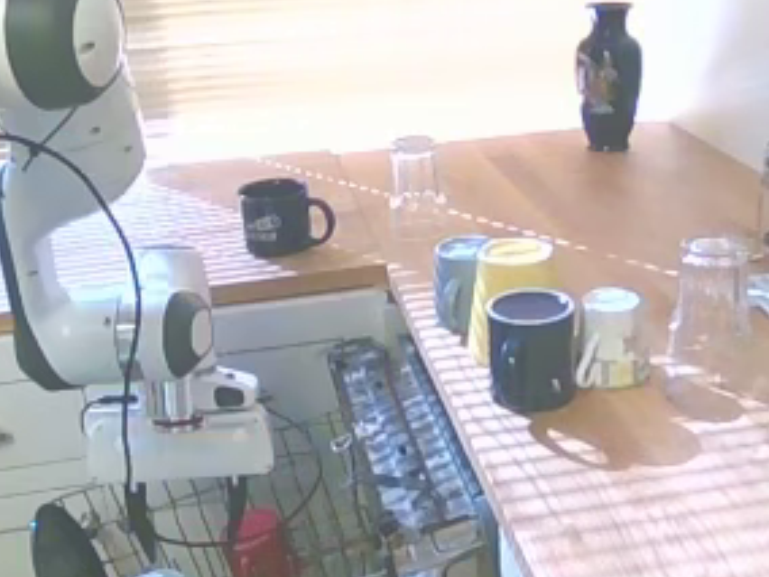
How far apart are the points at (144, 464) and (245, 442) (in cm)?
11.1
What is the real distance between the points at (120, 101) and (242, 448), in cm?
44.7
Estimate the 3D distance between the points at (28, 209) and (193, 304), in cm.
20.0
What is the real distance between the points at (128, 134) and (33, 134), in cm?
7.4
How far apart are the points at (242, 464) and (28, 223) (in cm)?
37.6
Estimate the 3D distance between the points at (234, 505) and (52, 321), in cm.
29.9
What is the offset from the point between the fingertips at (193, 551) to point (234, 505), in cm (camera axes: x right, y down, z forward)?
4.9, -5.5, -1.7
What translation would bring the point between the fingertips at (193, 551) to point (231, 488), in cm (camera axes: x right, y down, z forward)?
4.6, -7.4, -2.1
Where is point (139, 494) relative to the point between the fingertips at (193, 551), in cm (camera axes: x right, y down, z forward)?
-5.3, -6.9, -2.7
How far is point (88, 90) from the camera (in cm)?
70.5
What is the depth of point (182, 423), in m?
1.13
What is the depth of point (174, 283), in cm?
105.8
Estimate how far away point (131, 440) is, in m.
1.14
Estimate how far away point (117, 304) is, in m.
1.02
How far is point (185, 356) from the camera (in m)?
1.02
